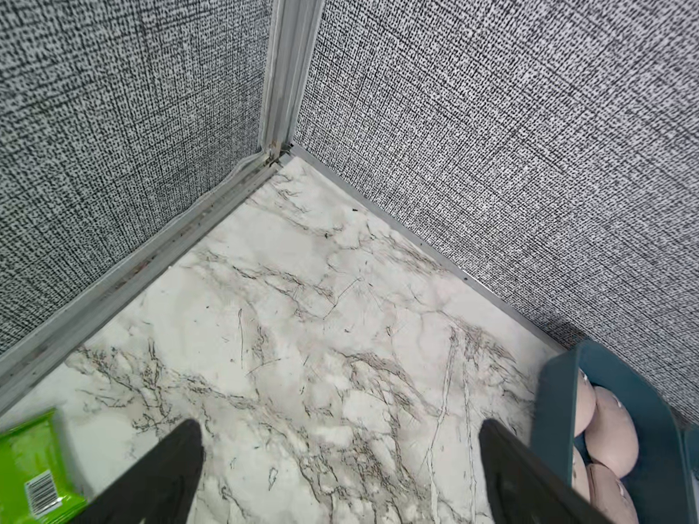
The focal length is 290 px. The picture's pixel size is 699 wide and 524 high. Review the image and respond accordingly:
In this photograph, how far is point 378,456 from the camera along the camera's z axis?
0.301 meters

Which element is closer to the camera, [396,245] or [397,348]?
[397,348]

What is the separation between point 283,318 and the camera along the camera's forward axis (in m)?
0.330

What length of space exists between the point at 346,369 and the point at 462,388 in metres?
0.155

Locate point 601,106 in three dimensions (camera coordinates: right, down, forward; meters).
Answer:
(0.252, -0.146, 0.311)

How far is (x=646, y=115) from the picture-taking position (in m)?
0.301

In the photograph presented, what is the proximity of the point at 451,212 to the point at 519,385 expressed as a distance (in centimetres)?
24.5

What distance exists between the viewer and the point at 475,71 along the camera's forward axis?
0.337 metres

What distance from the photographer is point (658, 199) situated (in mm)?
338

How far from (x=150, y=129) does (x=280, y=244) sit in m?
0.176

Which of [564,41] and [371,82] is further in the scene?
[371,82]

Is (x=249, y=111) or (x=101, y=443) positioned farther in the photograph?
(x=249, y=111)

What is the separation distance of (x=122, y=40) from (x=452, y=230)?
1.422ft

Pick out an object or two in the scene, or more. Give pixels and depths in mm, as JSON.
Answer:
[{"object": "green packet", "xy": [20, 463], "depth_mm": 195}]

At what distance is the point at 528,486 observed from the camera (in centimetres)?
6.9

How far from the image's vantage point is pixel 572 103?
12.56 inches

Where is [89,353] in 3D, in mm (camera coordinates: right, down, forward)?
(-234, 77, 249)

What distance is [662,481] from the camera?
0.361m
